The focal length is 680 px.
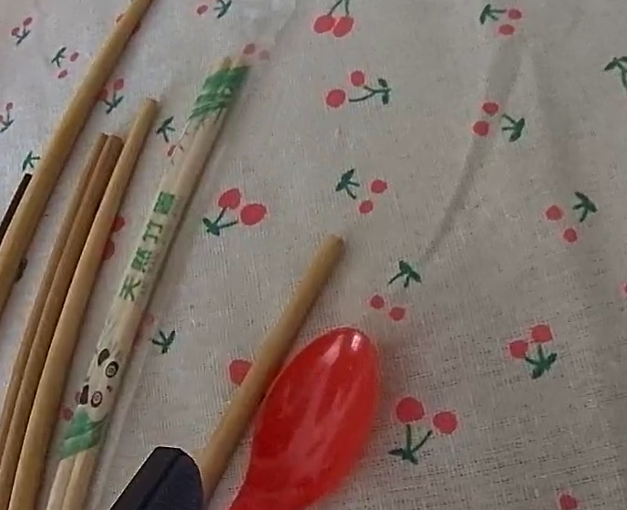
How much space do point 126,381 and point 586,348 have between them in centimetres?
11.7

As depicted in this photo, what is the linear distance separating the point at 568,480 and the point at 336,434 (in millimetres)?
51

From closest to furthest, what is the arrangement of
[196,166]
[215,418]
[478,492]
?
1. [478,492]
2. [215,418]
3. [196,166]

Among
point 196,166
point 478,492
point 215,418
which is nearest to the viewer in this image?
point 478,492

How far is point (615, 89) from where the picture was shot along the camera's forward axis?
157 mm

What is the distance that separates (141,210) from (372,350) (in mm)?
83

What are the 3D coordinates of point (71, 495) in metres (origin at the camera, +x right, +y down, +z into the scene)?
(-0.067, 0.063, 0.166)

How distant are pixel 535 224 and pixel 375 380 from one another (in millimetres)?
52

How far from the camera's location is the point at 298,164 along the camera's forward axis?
180 mm

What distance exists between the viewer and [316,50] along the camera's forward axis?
0.190 m

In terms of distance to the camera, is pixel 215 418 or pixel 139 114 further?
pixel 139 114

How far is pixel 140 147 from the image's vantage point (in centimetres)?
19.8

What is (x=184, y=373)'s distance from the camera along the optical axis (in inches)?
6.75

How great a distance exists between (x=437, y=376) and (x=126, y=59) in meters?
0.142

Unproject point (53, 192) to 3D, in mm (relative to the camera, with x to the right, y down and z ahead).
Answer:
(-83, -20, 205)

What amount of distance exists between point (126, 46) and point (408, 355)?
13.8 centimetres

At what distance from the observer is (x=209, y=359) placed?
6.72 inches

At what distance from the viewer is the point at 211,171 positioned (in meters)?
0.187

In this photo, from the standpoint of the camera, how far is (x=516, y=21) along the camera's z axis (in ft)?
0.567

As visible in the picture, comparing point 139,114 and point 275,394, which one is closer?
point 275,394

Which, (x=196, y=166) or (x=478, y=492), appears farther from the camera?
(x=196, y=166)

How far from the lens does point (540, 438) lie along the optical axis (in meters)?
0.138

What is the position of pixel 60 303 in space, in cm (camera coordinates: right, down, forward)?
(-7.4, 1.3, 18.7)
